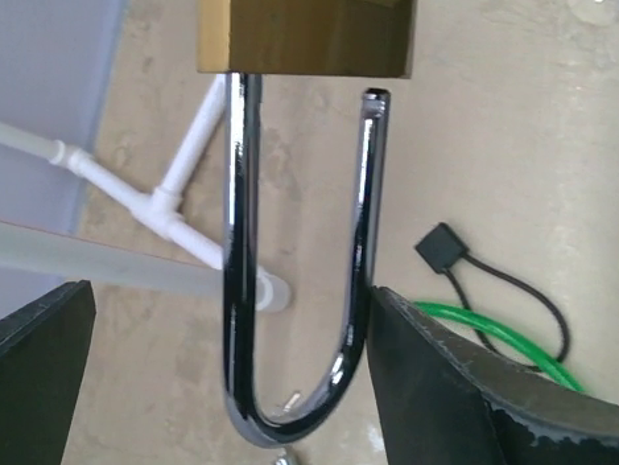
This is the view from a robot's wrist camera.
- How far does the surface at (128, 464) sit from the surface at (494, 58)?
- about 56.5 centimetres
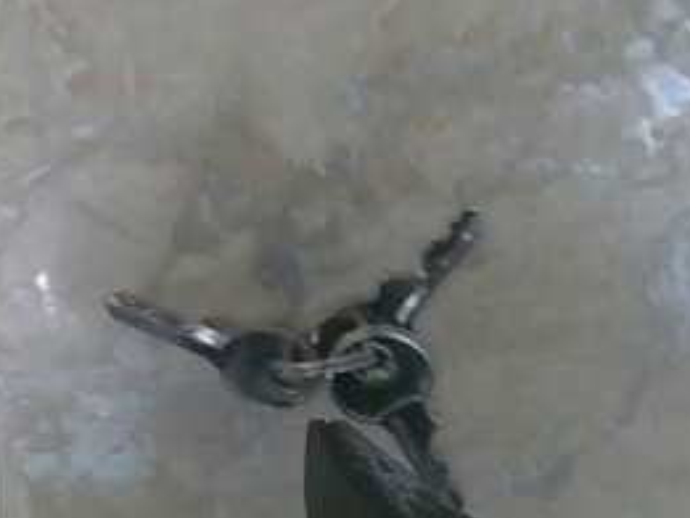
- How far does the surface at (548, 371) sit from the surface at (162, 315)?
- about 5.6 centimetres
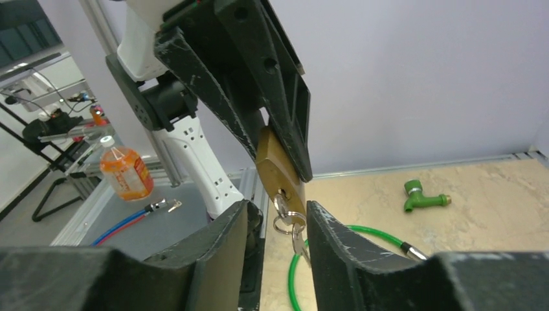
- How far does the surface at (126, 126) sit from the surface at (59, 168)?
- about 208.9 centimetres
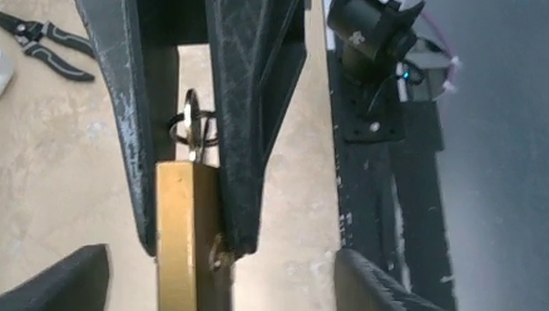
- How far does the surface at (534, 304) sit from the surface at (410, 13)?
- about 31.7 centimetres
